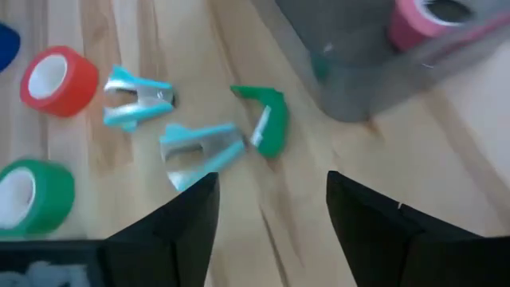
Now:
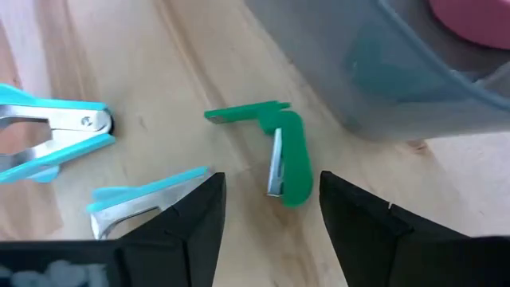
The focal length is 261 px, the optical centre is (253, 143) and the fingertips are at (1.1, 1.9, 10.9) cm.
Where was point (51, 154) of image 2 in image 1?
[135, 111]
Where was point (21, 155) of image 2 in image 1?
[119, 109]
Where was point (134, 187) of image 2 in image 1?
[188, 131]
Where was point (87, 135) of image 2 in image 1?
[157, 103]
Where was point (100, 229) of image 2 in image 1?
[164, 154]
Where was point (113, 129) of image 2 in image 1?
[174, 101]
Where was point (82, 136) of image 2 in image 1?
[155, 104]
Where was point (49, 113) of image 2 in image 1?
[138, 88]
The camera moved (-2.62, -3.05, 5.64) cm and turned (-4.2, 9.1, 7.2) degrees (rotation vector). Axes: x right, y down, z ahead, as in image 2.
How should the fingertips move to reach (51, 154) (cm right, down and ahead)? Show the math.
In image 1: (135, 111)
Lens distortion: small
Corrected for the turn = (135, 111) rotated by (4.2, -9.1, -7.2) degrees = (74, 107)
Disparity in y = 107 - 154 = -47 px
Pixels from centre = 107 - 143 = -36 px
Depth = (focal length * move down - pixels from centre * move ahead) / disparity = (261 * (-3.05) - (-36) * 5.64) / (-47) = (-796.05 - (-203.04)) / (-47) = -593.01 / (-47) = 12.6 cm
Right of the camera: about -9.9 cm
Down from the camera: about 0.5 cm
From the fingertips = (right, down, depth) - fingertips = (-9.9, 0.5, 12.6) - (1.1, 1.9, 10.9) = (-11.0, -1.4, 1.7) cm
Is that point where the fingertips would close? no
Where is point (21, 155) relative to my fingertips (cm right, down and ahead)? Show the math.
In image 1: (119, 109)
Lens distortion: small
Corrected for the turn = (119, 109) rotated by (4.2, -9.1, -7.2) degrees = (55, 107)
Disparity in y = 107 - 155 = -48 px
Pixels from centre = 107 - 143 = -36 px
Depth = (focal length * move down - pixels from centre * move ahead) / disparity = (261 * (-3.05) - (-36) * 5.64) / (-48) = (-796.05 - (-203.04)) / (-48) = -593.01 / (-48) = 12.4 cm
Right of the camera: about -11.2 cm
Down from the camera: about 0.6 cm
From the fingertips = (right, down, depth) - fingertips = (-11.2, 0.6, 12.4) - (1.1, 1.9, 10.9) = (-12.3, -1.3, 1.5) cm
Is that point where the fingertips would close? no
